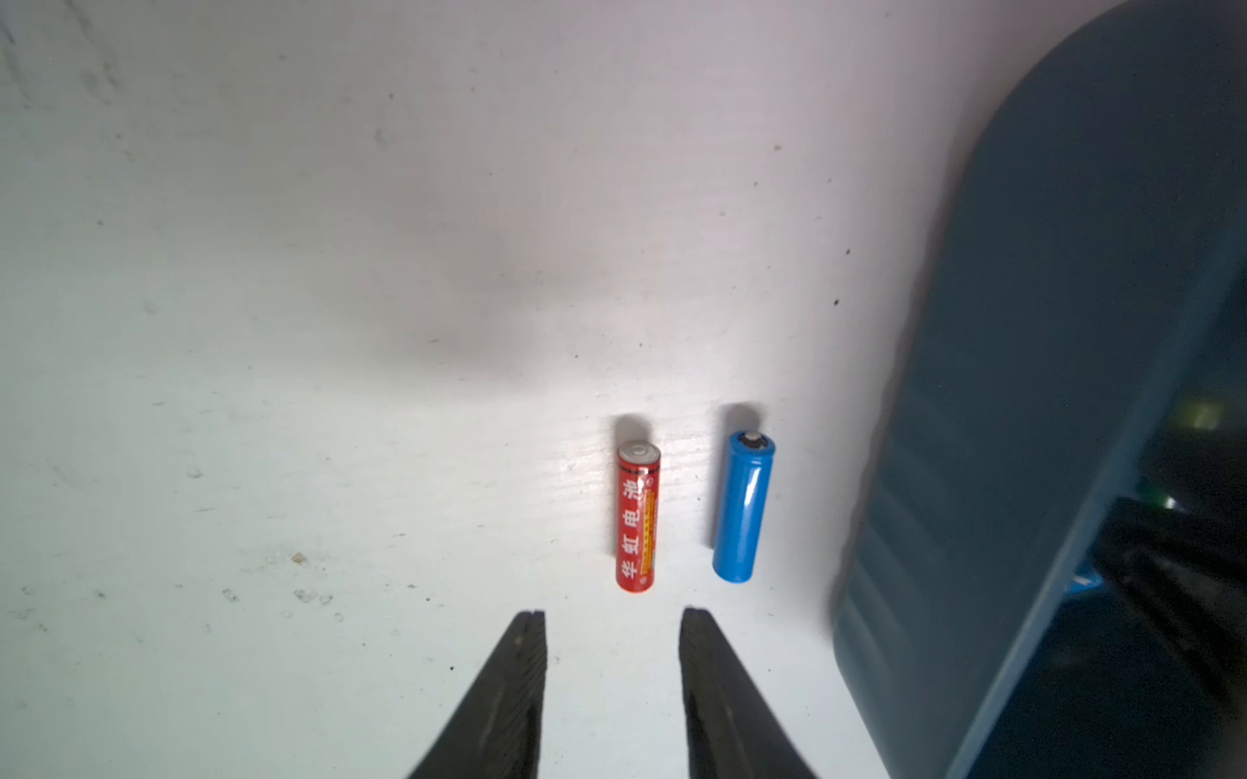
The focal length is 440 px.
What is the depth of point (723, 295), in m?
0.12
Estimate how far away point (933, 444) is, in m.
0.12
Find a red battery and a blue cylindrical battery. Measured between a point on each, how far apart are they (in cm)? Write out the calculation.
Red battery: pixel (638, 452), depth ≈ 12.9 cm
Blue cylindrical battery: pixel (751, 450), depth ≈ 12.9 cm
Offset across the image ≈ 3.3 cm
Depth offset = 12.9 − 12.9 = 0.0 cm
Total distance = √(offset across the image² + depth offset²) = √(3.3² + 0.0²) = 3.3 cm
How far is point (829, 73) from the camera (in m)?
0.10
